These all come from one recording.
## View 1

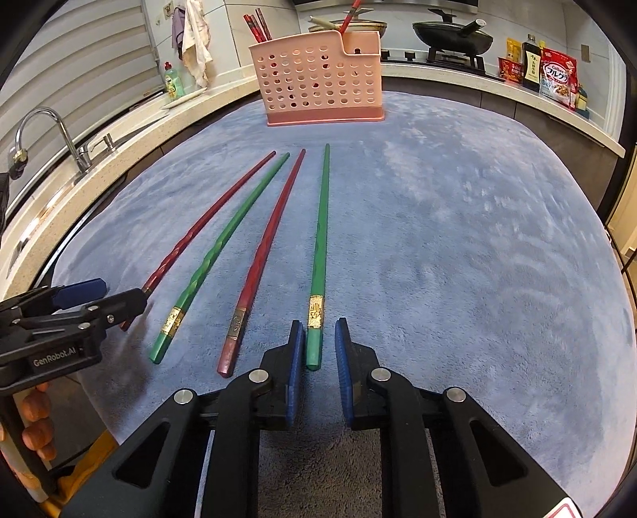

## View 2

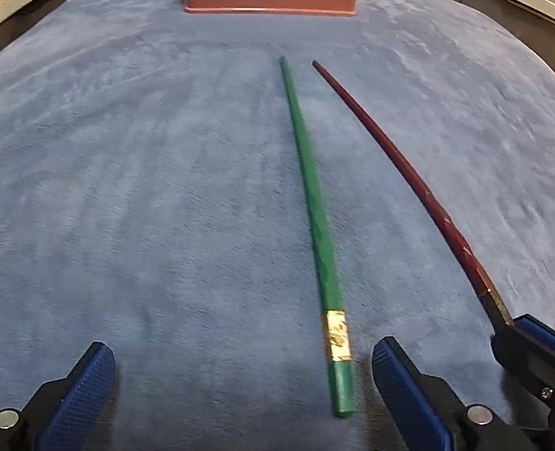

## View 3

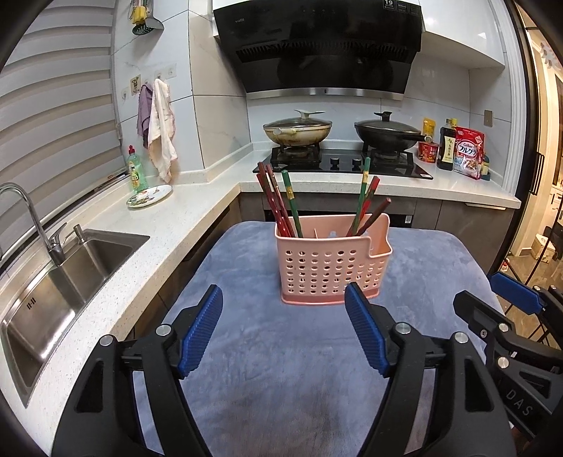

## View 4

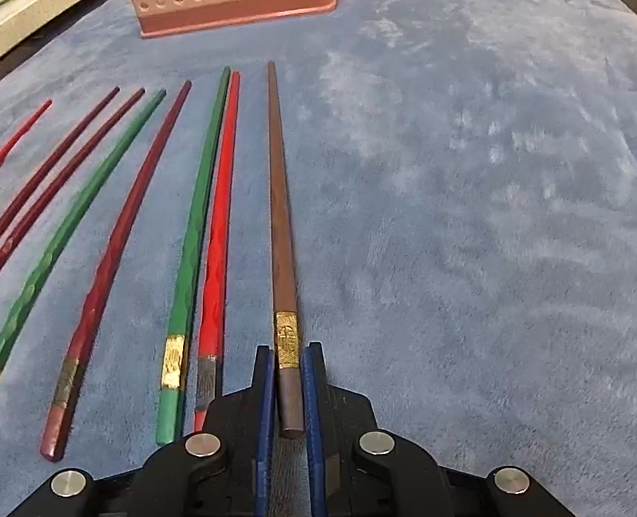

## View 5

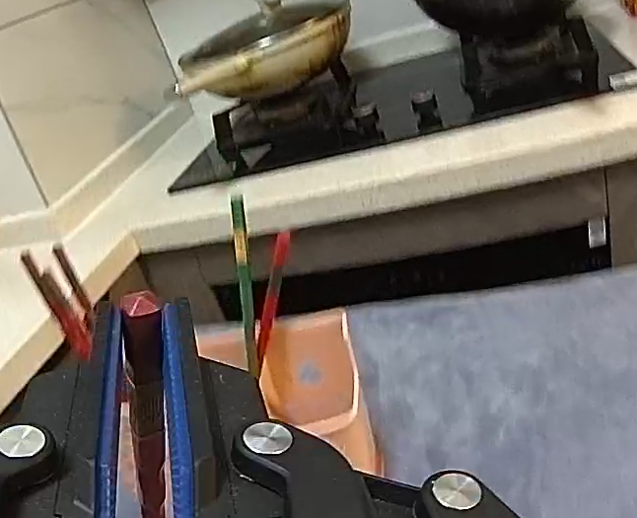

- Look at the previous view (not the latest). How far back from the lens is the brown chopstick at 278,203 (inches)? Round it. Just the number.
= 7
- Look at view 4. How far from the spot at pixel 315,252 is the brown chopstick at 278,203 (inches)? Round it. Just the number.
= 1
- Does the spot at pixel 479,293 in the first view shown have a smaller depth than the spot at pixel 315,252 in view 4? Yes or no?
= yes
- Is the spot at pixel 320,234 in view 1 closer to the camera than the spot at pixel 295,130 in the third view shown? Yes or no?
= yes
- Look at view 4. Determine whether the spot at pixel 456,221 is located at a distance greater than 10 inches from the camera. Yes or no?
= no
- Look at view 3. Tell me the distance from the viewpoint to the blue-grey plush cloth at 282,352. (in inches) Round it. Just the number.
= 11
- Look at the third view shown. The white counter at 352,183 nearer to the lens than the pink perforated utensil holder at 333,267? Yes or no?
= no
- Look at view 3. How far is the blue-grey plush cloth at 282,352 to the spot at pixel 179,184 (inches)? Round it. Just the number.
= 31
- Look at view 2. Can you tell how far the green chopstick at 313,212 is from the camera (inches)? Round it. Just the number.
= 6
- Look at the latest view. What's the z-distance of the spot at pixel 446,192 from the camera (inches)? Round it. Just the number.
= 29
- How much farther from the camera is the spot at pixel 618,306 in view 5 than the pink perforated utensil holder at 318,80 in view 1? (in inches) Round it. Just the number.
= 10
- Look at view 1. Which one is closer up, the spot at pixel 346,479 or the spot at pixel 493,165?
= spot at pixel 346,479
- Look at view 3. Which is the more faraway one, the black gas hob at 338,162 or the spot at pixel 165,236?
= black gas hob at 338,162
